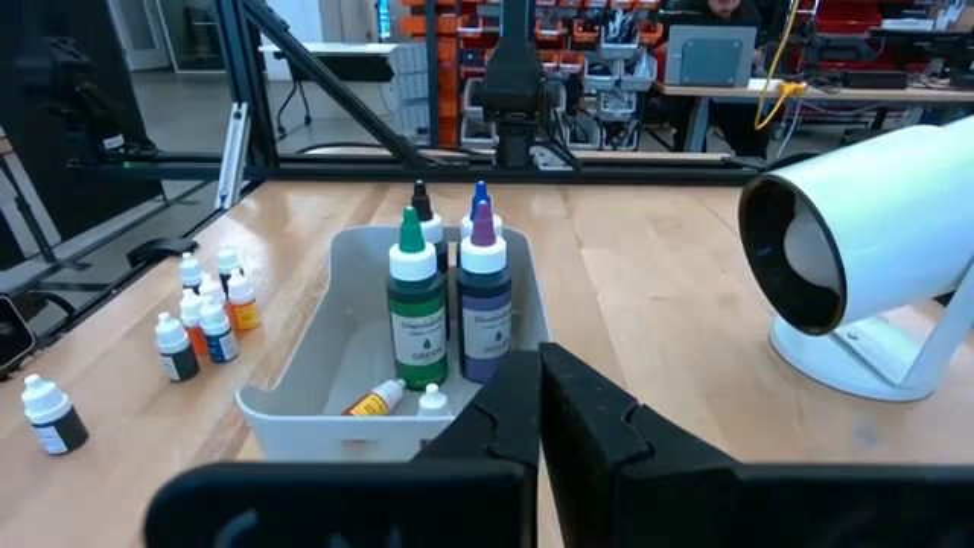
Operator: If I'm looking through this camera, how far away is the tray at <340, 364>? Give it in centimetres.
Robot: 34.1 cm
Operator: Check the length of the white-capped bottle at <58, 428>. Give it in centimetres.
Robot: 4.9 cm
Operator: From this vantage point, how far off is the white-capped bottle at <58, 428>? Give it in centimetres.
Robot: 26.9 cm
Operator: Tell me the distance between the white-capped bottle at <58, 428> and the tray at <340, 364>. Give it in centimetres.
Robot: 15.4 cm
